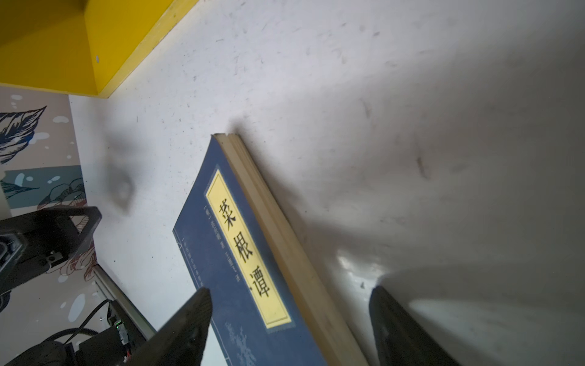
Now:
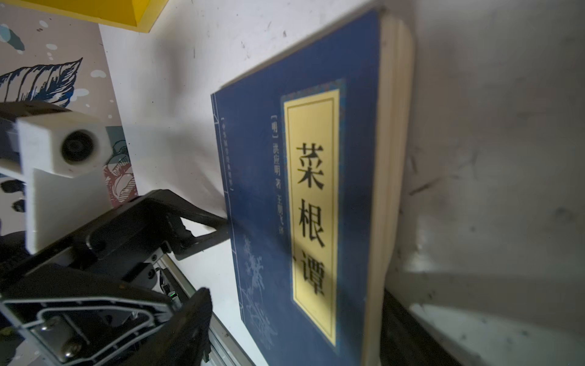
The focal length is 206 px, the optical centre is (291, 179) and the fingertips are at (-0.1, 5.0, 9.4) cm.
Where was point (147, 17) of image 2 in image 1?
[106, 90]
